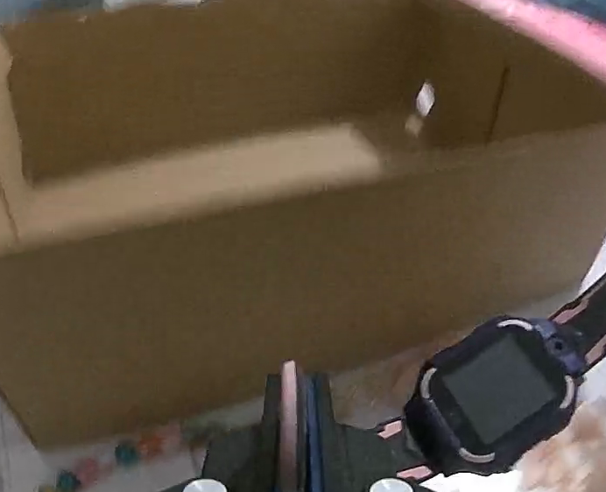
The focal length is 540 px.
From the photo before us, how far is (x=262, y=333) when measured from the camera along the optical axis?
0.639 ft

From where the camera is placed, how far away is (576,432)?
0.21 meters

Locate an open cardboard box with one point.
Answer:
[294, 262]

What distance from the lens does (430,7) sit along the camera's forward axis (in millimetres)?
349

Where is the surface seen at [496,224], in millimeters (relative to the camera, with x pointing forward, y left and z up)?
(207, -78, 9)

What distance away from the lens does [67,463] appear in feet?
0.64

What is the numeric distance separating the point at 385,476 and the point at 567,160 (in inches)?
6.44

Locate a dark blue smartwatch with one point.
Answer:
(496, 397)

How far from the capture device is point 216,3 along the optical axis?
1.091 ft

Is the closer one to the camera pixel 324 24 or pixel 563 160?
pixel 563 160

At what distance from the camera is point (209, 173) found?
1.133 ft

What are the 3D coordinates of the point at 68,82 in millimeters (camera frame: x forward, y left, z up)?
(319, 154, 108)

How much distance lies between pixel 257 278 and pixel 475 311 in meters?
0.13

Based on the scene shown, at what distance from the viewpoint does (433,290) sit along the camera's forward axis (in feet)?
0.72

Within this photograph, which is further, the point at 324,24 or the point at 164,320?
the point at 324,24

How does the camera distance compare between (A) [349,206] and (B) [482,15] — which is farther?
(B) [482,15]

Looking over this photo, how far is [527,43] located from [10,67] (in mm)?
317

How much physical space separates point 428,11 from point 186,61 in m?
0.17

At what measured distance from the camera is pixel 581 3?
2.090 ft
